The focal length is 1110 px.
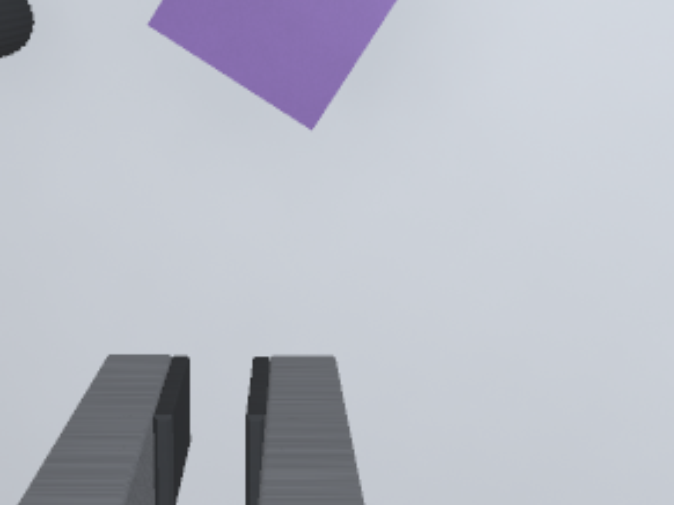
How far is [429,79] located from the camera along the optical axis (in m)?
0.279

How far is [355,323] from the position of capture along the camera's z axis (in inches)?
11.66

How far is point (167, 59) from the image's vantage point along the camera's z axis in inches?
10.99

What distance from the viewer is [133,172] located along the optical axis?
0.287 m

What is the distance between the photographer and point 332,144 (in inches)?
11.17

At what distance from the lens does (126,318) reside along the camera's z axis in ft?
0.977
